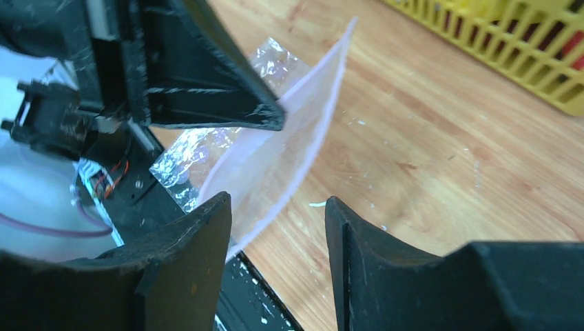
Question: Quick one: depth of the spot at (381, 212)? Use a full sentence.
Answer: From where the picture was taken, the spot at (381, 212) is about 32.0 centimetres away.

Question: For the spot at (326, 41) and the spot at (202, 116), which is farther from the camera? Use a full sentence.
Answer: In this photo, of the spot at (326, 41) and the spot at (202, 116), the more distant one is the spot at (326, 41).

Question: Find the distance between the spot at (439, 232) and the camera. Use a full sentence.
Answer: The camera sees the spot at (439, 232) at a depth of 29.7 centimetres.

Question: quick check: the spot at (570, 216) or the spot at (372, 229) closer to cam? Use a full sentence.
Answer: Looking at the spot at (570, 216) and the spot at (372, 229), the camera sits closer to the spot at (372, 229).

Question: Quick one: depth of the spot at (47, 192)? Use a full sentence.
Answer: Measured from the camera, the spot at (47, 192) is 50.2 centimetres away.

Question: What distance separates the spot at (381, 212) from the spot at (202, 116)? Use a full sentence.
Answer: Going straight from the spot at (381, 212) to the spot at (202, 116) covers 22.4 centimetres.

